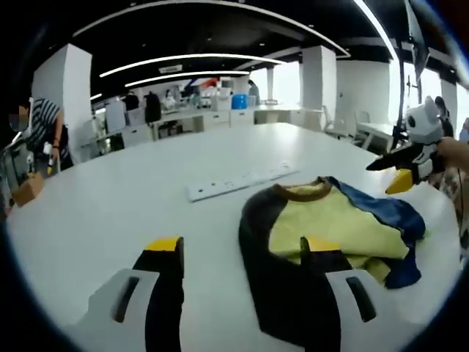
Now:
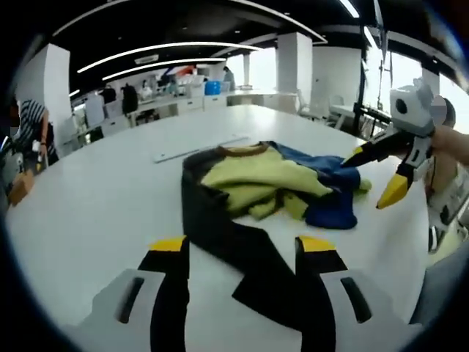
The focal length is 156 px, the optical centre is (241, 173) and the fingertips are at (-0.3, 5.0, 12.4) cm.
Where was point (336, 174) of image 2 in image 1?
[407, 226]
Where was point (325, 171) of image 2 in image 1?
[400, 225]
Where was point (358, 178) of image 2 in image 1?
[423, 227]
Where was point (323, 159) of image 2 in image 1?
[390, 205]
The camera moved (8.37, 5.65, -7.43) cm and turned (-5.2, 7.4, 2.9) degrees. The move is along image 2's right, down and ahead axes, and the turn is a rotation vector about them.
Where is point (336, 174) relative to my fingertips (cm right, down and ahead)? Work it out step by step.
Match in image 1: (407, 226)
Lens distortion: too large to triangulate
Estimated depth ≈ 22.9 cm
Right of the camera ≈ 16.2 cm
Down from the camera ≈ 0.1 cm
From the fingertips = (right, down, depth) - fingertips = (16.2, 0.1, 22.9) - (-0.3, 5.0, 12.4) = (16.5, -4.9, 10.5) cm
Between the fingers? no
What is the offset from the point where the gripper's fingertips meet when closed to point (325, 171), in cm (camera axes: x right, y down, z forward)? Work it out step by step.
Match in image 1: (400, 225)
Lens distortion: too large to triangulate
Estimated depth ≈ 25.1 cm
Right of the camera ≈ 15.0 cm
Down from the camera ≈ -0.4 cm
From the fingertips = (right, down, depth) - fingertips = (15.0, -0.4, 25.1) - (-0.3, 5.0, 12.4) = (15.3, -5.4, 12.7) cm
Between the fingers? no
